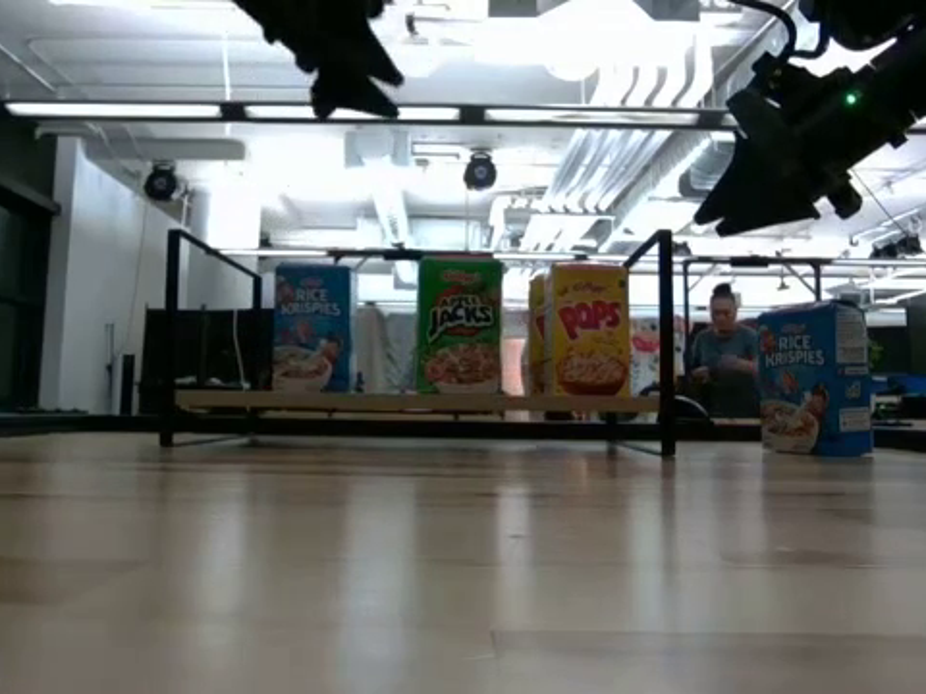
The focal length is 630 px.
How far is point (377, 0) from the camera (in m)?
0.602
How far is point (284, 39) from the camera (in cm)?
57.6
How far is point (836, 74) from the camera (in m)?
0.463
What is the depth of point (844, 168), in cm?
47.4
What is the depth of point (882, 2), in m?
0.432
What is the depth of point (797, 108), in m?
0.477
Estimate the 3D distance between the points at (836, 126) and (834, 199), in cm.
11.9
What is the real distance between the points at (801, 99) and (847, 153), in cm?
5.4
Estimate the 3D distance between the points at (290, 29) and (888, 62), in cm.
47.2
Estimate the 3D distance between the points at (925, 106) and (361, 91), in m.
0.453
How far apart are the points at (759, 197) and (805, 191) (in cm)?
6.8
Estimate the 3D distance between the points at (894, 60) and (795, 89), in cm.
6.3
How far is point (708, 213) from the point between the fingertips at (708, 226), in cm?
3.0
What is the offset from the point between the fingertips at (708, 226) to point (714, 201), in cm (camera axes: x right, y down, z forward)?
-0.9, -1.4, -3.2
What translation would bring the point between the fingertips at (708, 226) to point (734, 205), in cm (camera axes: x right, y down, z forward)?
0.0, -0.8, -4.8
